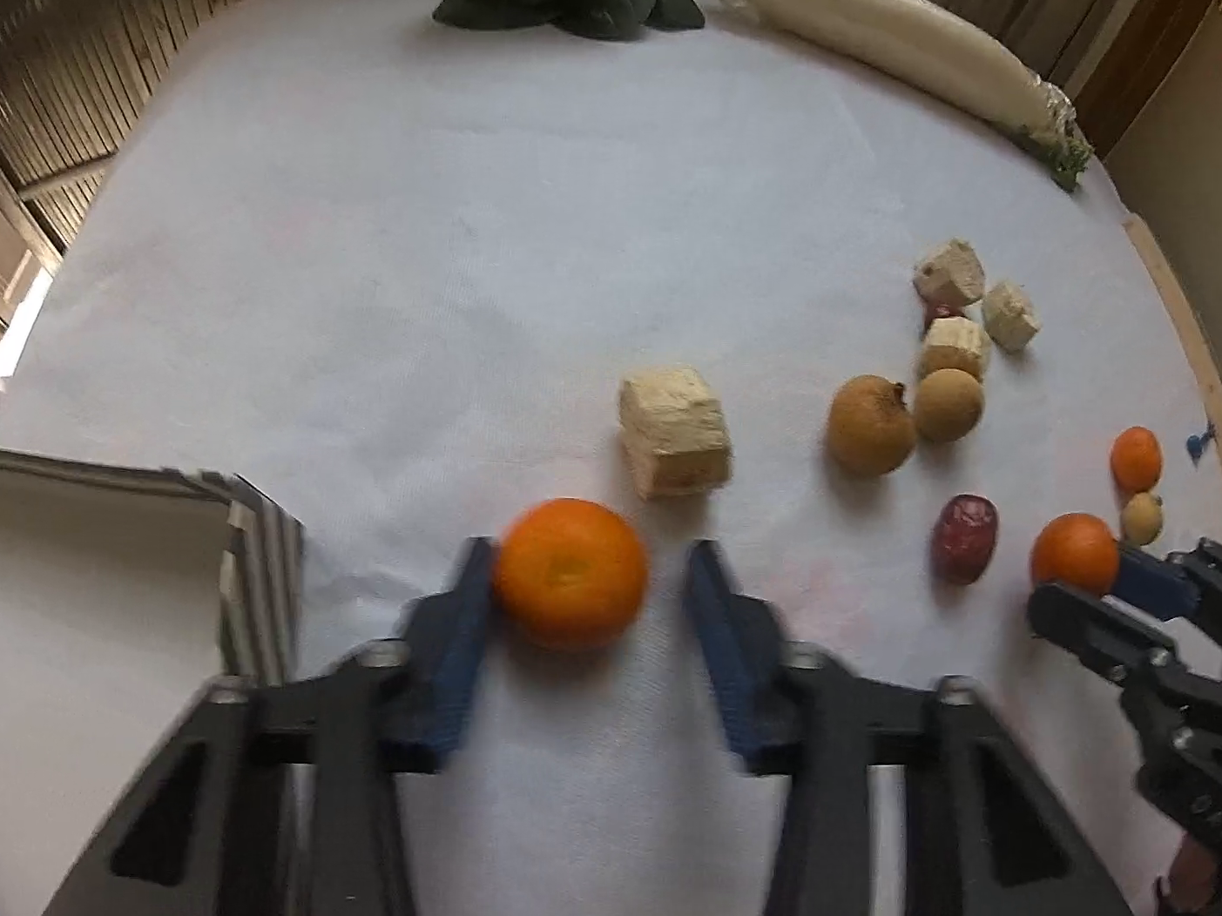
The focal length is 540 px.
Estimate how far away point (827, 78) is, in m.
0.251
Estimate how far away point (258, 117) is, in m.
0.191
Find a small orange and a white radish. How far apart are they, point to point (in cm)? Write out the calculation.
Small orange: at (570, 564), depth ≈ 10.2 cm
White radish: at (884, 25), depth ≈ 23.5 cm
Offset across the image ≈ 34.8 cm
Depth offset = 23.5 - 10.2 = 13.3 cm
Distance = sqrt(offset across the image^2 + depth offset^2) = sqrt(34.8^2 + 13.3^2) = 37.3 cm
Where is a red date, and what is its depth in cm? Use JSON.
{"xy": [967, 528], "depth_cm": 12.8}
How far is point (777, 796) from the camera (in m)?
0.108
